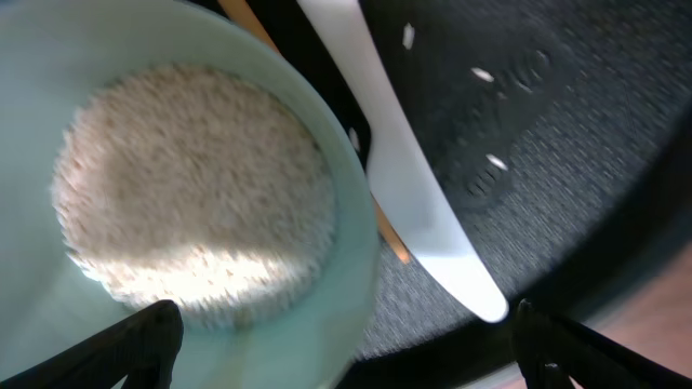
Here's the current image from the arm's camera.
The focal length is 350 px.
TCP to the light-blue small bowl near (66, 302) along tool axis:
20 mm
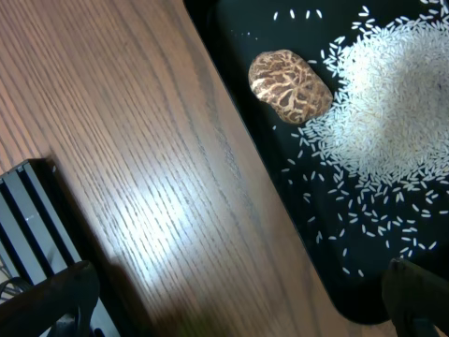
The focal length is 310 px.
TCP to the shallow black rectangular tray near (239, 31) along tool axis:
190 mm
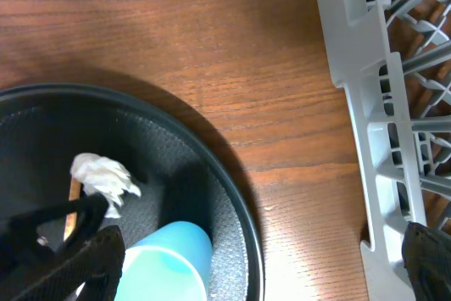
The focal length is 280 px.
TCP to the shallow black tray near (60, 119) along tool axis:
174 mm
